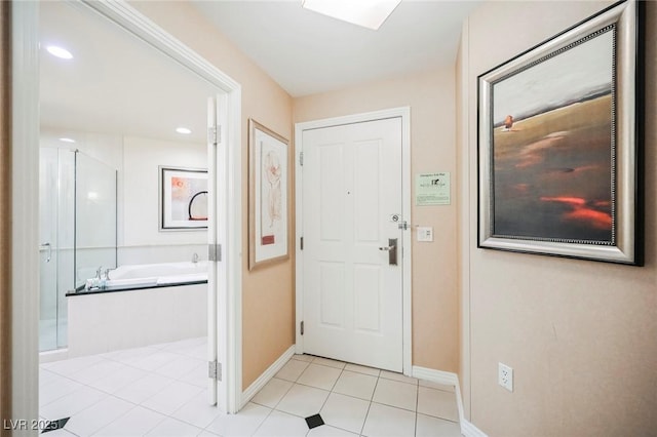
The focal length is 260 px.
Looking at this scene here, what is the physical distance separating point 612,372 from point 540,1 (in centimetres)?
147

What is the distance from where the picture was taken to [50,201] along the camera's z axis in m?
2.71

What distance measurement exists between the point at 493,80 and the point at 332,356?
2280 mm

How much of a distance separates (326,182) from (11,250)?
1813 millimetres

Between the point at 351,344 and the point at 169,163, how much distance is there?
3.42 m

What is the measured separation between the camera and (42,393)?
5.85ft

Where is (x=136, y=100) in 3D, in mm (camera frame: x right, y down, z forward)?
(-1815, -1118, 2416)

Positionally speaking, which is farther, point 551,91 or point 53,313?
point 53,313

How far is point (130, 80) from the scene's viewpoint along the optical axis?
6.75 ft

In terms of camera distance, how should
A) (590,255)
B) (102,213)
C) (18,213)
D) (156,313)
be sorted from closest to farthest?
1. (18,213)
2. (590,255)
3. (156,313)
4. (102,213)

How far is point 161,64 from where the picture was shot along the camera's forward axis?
1871 millimetres

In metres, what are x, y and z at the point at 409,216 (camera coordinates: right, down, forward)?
(0.63, -0.01, 2.01)

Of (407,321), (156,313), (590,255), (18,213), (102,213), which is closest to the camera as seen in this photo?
(18,213)

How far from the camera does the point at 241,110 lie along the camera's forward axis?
1.71 meters

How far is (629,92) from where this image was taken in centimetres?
81

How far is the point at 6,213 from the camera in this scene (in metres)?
0.74

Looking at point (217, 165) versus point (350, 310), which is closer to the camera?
point (217, 165)

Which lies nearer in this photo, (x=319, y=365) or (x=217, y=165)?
(x=217, y=165)

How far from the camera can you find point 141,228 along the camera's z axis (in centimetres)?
350

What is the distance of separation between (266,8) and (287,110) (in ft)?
3.14

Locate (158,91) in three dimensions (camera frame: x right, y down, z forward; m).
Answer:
(-1.50, -1.12, 2.27)

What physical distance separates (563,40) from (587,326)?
109cm

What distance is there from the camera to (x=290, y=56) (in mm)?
1813
